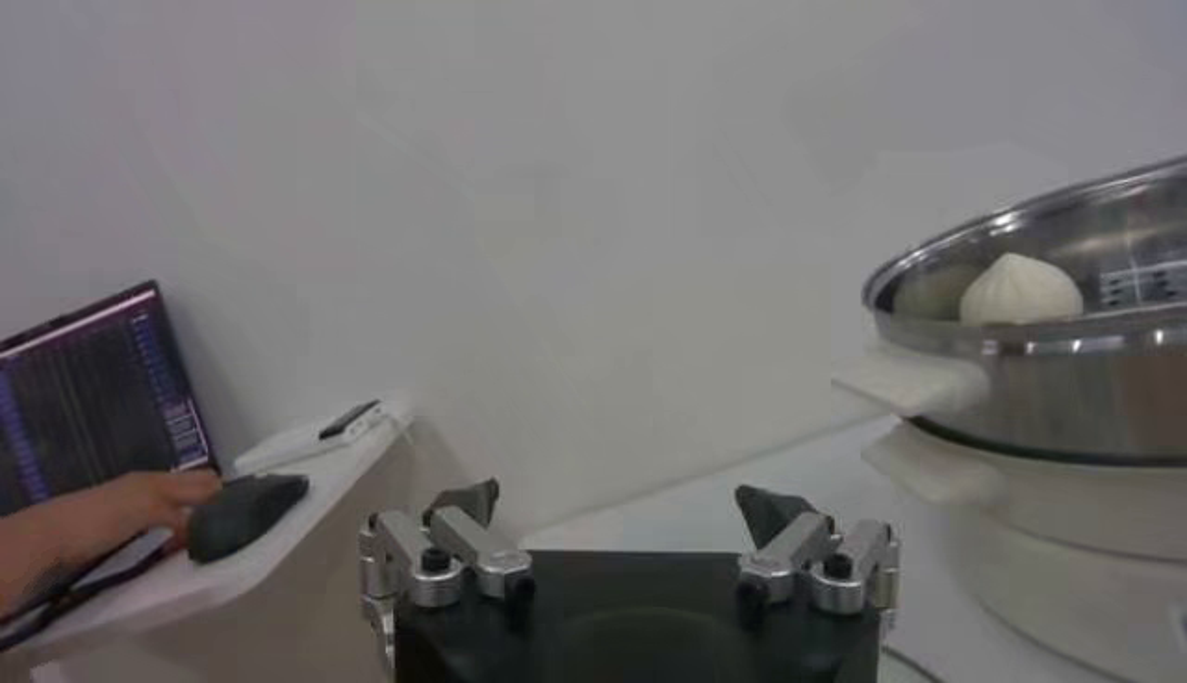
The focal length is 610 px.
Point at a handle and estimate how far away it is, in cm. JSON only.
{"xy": [950, 477], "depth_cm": 34.2}
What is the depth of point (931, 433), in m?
0.365
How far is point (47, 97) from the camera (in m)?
0.690
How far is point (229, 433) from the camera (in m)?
0.773
